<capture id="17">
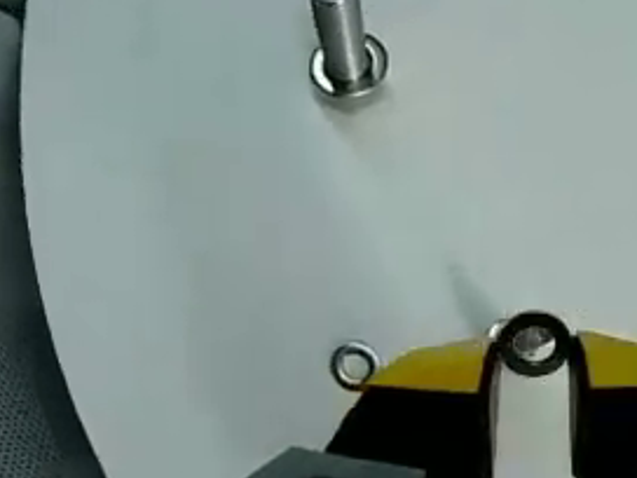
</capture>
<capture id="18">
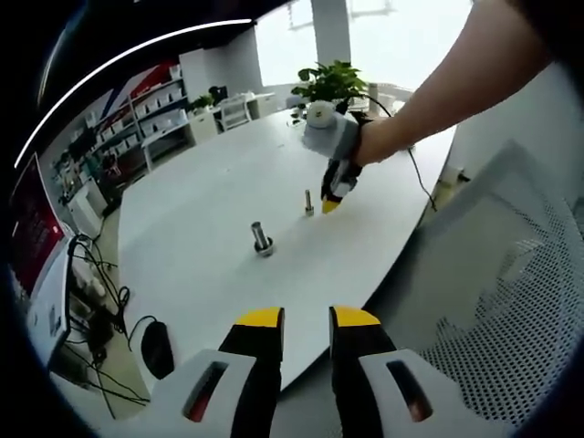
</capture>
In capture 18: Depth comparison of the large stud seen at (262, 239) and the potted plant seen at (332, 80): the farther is the potted plant.
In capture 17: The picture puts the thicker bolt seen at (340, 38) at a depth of 187 millimeters.
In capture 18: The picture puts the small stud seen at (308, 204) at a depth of 412 millimeters.
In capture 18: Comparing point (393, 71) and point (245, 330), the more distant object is point (393, 71).
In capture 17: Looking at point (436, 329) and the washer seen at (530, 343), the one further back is point (436, 329).
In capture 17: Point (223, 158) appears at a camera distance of 233 millimeters.
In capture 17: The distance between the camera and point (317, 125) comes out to 228 millimeters.
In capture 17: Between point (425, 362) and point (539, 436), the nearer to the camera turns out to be point (425, 362).
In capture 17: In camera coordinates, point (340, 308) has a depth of 203 millimeters.
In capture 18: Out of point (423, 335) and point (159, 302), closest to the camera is point (423, 335).
